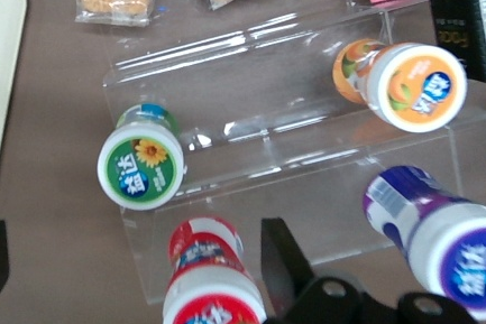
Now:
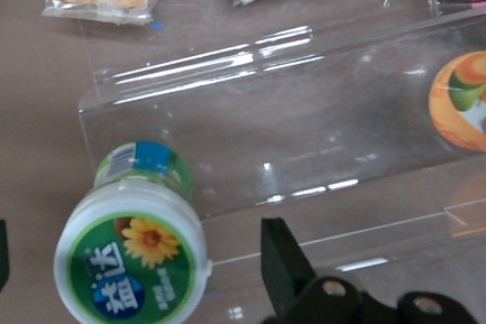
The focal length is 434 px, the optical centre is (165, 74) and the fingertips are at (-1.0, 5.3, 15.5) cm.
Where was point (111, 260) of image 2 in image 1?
[129, 163]
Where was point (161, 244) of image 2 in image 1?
[156, 154]
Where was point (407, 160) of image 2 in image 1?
[321, 112]
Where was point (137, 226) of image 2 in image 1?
[143, 144]
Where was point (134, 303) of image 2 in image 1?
[142, 187]
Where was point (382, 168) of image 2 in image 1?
[304, 118]
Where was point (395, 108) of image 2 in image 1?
[313, 78]
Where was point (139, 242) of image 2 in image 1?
[145, 153]
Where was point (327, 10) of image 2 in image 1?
[275, 11]
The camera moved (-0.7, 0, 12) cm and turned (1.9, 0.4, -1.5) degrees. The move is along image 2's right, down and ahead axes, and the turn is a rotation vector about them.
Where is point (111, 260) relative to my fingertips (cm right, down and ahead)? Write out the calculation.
Same point in image 1: (129, 163)
Lens distortion: small
Without the rotation = (129, 163) rotated by (-1.9, -0.4, 1.5) degrees = (123, 177)
Parallax in y = 177 - 260 = -83 px
Pixels from centre = 177 - 74 = 103 px
Depth = (focal length * move down - pixels from centre * move ahead) / parallax = (434 * 0 - 103 * 12) / (-83) = (0 - 1236) / (-83) = -1236 / (-83) = 14.9 cm
Right of the camera = (x - centre x) * depth / focal length = (111 - 165) * 14.9 / 434 = -1.9 cm
Down from the camera = (y - centre y) * depth / focal length = (260 - 74) * 14.9 / 434 = 6.4 cm
Offset = (right, down, depth) - fingertips = (-1.9, 6.4, 14.9) - (-1.0, 5.3, 15.5) = (-0.9, 1.1, -0.6) cm
Would the fingertips close on that exact spot? maybe
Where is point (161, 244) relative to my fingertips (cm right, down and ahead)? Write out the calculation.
Same point in image 1: (156, 154)
Lens distortion: small
Without the rotation = (156, 154) rotated by (-1.9, -0.4, 1.5) degrees = (151, 169)
Parallax in y = 169 - 244 = -75 px
Pixels from centre = 169 - 74 = 95 px
Depth = (focal length * move down - pixels from centre * move ahead) / parallax = (434 * 0 - 95 * 12) / (-75) = (0 - 1140) / (-75) = -1140 / (-75) = 15.2 cm
Right of the camera = (x - centre x) * depth / focal length = (161 - 165) * 15.2 / 434 = -0.1 cm
Down from the camera = (y - centre y) * depth / focal length = (244 - 74) * 15.2 / 434 = 6.0 cm
Offset = (right, down, depth) - fingertips = (-0.1, 6.0, 15.2) - (-1.0, 5.3, 15.5) = (0.9, 0.7, -0.3) cm
Would the fingertips close on that exact spot? yes
